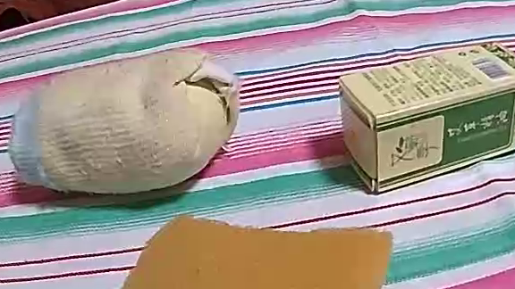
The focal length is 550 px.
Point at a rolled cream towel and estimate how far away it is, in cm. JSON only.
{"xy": [123, 130], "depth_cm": 17.1}
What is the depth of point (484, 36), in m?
0.255
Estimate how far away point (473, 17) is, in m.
0.272
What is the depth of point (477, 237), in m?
0.158
